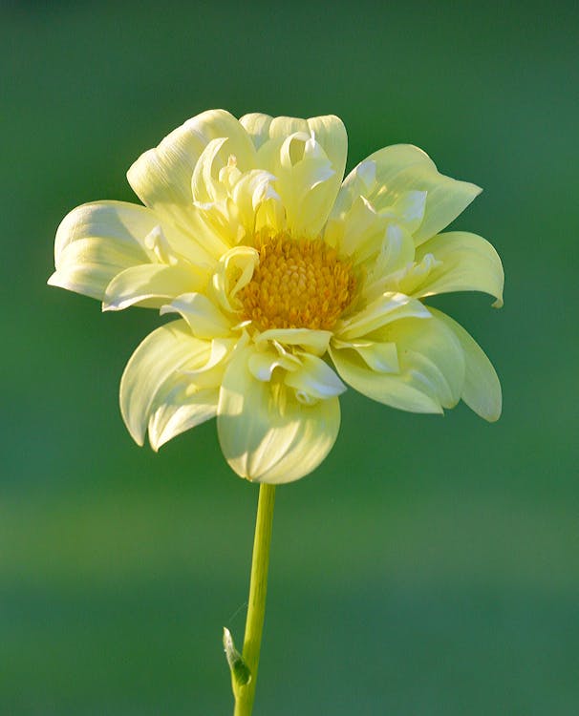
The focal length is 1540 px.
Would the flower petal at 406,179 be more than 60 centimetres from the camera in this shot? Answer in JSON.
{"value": false}
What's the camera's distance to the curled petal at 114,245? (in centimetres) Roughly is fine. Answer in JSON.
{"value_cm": 30}
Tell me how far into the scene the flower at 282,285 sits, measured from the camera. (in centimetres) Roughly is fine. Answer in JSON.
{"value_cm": 30}
